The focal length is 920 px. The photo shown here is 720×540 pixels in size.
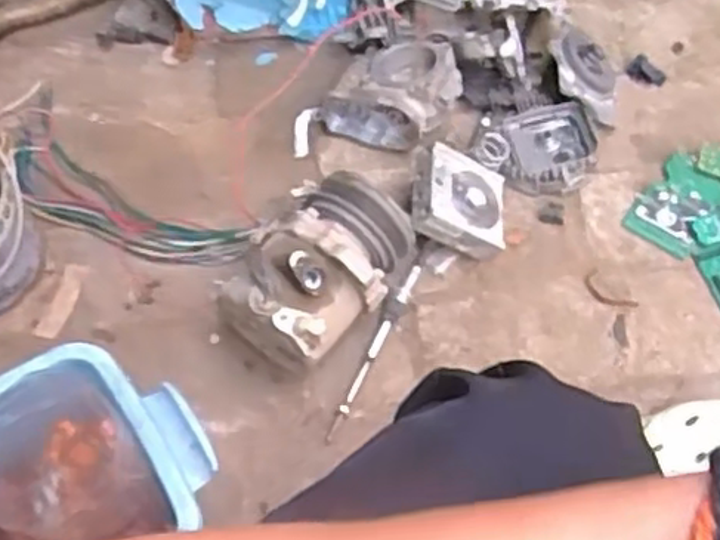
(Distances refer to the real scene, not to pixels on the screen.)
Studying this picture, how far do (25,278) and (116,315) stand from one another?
10.6 centimetres

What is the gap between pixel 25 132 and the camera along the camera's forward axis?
103.6cm

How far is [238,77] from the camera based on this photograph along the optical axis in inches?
41.80

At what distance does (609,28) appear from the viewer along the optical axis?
40.36 inches

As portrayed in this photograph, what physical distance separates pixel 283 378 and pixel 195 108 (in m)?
0.350

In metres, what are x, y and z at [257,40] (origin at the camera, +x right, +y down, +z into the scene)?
(-0.115, -0.262, 1.085)

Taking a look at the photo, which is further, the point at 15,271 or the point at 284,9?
the point at 284,9

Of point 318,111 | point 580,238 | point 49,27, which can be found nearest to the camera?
point 580,238

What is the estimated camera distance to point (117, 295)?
92.2 cm

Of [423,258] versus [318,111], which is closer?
[423,258]

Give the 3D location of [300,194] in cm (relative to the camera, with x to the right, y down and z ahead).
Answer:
(-5.4, -7.0, 86.9)

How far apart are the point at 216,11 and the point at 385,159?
250 mm

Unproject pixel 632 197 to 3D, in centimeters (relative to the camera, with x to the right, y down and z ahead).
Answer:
(27.5, -7.3, 91.5)

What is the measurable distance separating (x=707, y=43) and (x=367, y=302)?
0.498 m

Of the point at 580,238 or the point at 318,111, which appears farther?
the point at 318,111

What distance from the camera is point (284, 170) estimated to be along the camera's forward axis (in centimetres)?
99.2

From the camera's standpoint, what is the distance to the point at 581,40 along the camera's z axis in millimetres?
940

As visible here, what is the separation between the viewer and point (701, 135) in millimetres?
941

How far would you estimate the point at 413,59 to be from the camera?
0.972 meters

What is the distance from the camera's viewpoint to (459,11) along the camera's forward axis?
38.36 inches

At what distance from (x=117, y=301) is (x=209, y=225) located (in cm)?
11.7

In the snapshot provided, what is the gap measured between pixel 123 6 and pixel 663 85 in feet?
1.997

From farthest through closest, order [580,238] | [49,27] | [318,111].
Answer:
1. [49,27]
2. [318,111]
3. [580,238]
